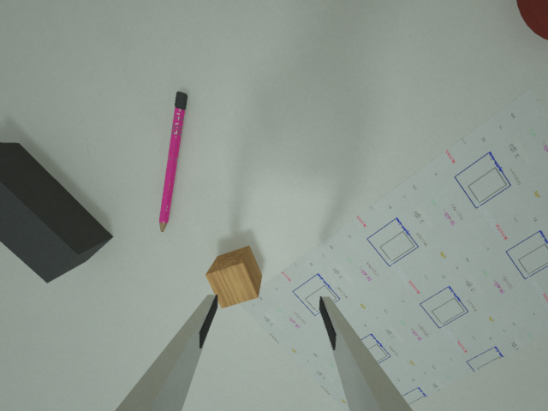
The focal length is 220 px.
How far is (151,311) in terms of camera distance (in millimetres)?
231

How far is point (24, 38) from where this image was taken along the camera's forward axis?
17.5cm

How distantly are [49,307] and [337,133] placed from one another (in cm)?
33.6

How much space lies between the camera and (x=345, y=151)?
0.184 metres

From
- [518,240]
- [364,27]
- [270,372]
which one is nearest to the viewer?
[364,27]

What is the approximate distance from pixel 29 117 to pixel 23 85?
0.082 feet

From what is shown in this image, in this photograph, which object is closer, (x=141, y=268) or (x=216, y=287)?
(x=216, y=287)

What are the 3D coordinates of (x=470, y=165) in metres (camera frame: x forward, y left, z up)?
(0.182, -0.159, 0.032)

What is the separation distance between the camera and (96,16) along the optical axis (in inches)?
6.67

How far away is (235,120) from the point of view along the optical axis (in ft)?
0.598

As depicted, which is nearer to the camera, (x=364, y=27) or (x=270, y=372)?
(x=364, y=27)

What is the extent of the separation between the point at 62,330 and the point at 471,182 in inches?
16.61

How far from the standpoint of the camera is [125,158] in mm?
194

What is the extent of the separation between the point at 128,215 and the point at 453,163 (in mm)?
283

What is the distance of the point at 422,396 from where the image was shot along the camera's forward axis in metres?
0.240

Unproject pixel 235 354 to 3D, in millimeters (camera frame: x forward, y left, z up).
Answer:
(238, 40, -157)

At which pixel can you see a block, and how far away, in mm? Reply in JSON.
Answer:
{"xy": [235, 277], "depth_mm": 179}

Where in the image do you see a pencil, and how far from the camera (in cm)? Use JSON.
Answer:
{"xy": [172, 157], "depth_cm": 18.4}

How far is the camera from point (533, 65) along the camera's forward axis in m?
0.163
